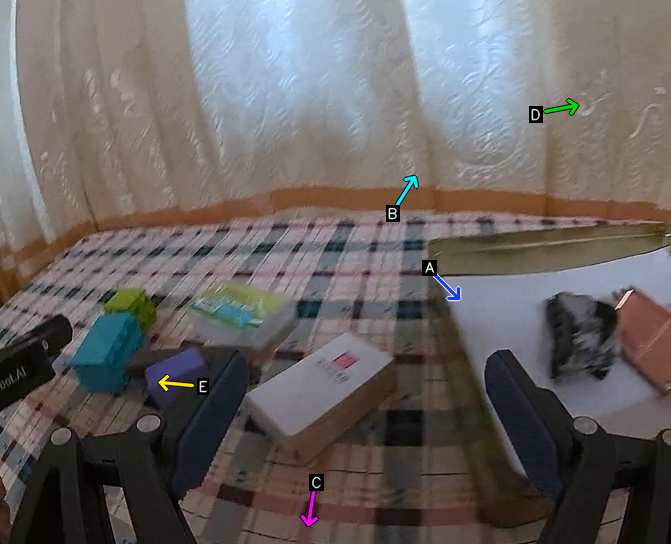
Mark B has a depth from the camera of 39.6 cm.
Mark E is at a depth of 17.2 cm.
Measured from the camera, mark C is 13.0 cm away.
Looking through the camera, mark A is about 24.4 cm away.
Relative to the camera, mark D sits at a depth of 29.5 cm.
